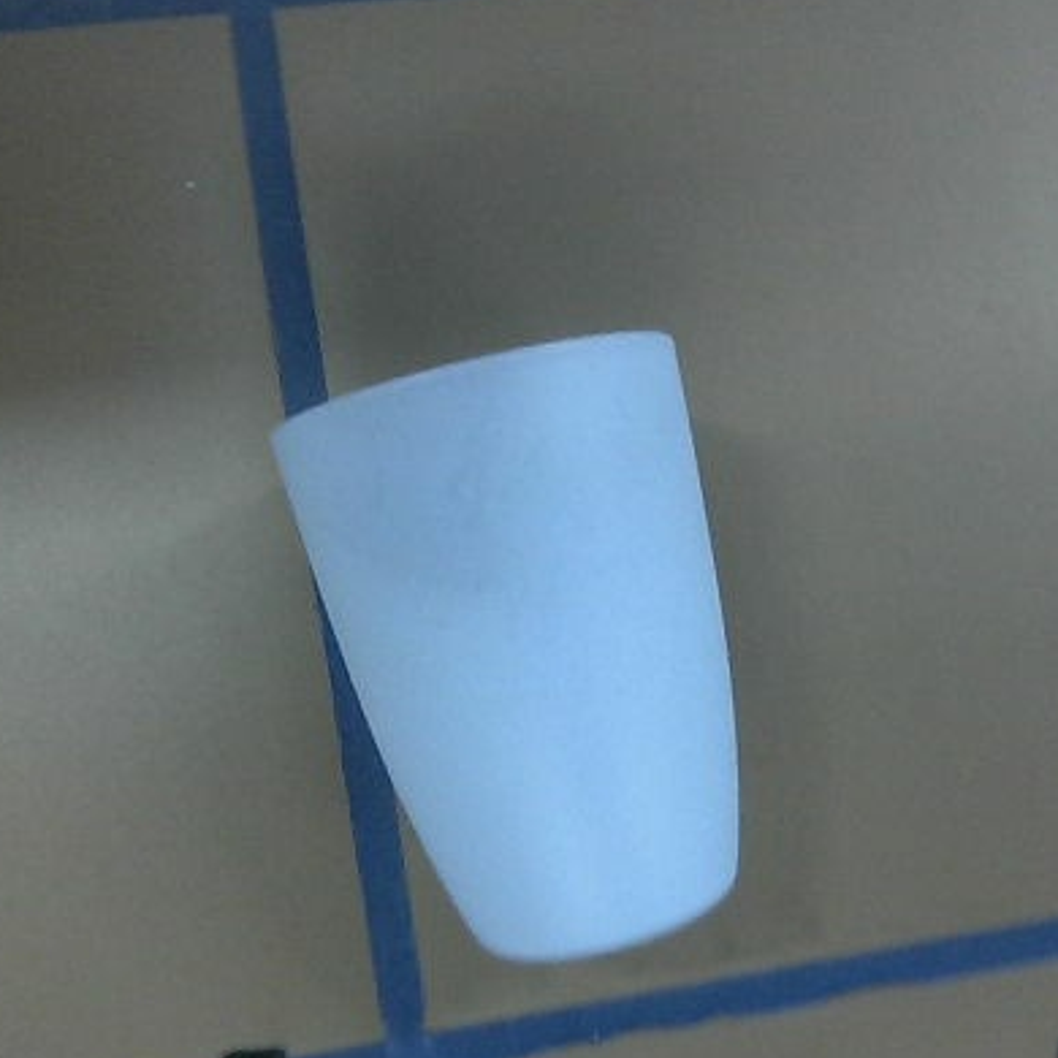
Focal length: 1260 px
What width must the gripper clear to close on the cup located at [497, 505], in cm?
7.0 cm
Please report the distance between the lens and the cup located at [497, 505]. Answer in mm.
212 mm
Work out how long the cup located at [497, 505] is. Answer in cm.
10.7 cm
